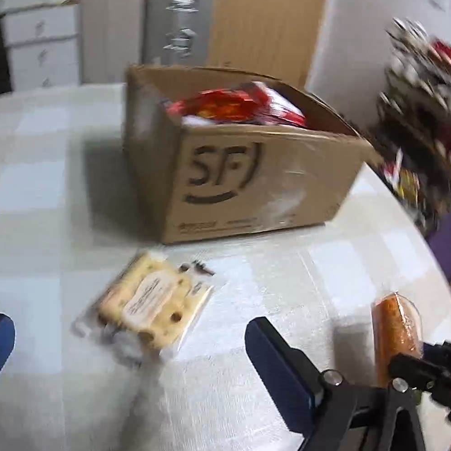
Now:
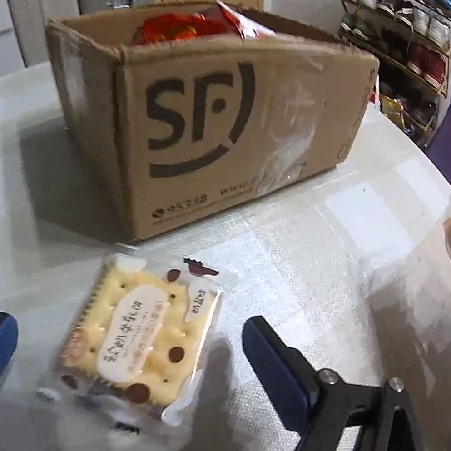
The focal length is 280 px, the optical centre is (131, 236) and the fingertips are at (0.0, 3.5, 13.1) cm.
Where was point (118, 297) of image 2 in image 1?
[145, 274]
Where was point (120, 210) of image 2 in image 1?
[157, 218]
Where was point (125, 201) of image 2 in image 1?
[164, 212]
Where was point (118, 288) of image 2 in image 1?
[146, 268]
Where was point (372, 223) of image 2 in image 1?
[342, 272]
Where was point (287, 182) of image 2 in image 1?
[278, 227]
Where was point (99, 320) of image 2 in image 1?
[130, 285]
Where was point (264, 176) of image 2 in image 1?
[260, 218]
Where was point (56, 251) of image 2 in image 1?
[103, 237]
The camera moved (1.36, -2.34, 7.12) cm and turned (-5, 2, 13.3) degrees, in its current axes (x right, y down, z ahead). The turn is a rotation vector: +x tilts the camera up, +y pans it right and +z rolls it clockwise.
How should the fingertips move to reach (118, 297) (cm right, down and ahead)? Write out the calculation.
In image 1: (145, 274)
Lens distortion: small
With the camera's turn undone = (145, 274) rotated by (5, -2, -13.3) degrees = (141, 246)
Parallax in y = 246 - 297 = -51 px
Pixels from centre = 246 - 236 = 10 px
Depth = (focal length * move down - pixels from centre * move ahead) / parallax = (280 * (-2.34) - 10 * 7.12) / (-51) = (-655.2 - 71.2) / (-51) = -726.4 / (-51) = 14.2 cm
Right of the camera = (x - centre x) * depth / focal length = (118 - 131) * 14.2 / 280 = -0.7 cm
Down from the camera = (y - centre y) * depth / focal length = (297 - 236) * 14.2 / 280 = 3.1 cm
From the fingertips = (right, down, depth) - fingertips = (-0.7, 3.1, 14.2) - (0.0, 3.5, 13.1) = (-0.7, -0.4, 1.1) cm
Between the fingers? maybe
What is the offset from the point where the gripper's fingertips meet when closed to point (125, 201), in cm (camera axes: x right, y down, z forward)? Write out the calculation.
In image 1: (164, 212)
Lens distortion: small
With the camera's turn undone = (164, 212) rotated by (5, -2, -13.3) degrees = (145, 182)
Parallax in x = 145 - 125 = 20 px
Pixels from centre = 145 - 131 = 14 px
Depth = (focal length * move right - pixels from centre * move ahead) / parallax = (280 * 1.36 - 14 * 7.12) / 20 = (380.8 - 99.68) / 20 = 281.12 / 20 = 14.1 cm
Right of the camera = (x - centre x) * depth / focal length = (125 - 131) * 14.1 / 280 = -0.3 cm
Down from the camera = (y - centre y) * depth / focal length = (201 - 236) * 14.1 / 280 = -1.8 cm
From the fingertips = (right, down, depth) - fingertips = (-0.3, -1.8, 14.1) - (0.0, 3.5, 13.1) = (-0.3, -5.3, 1.0) cm
Between the fingers? no
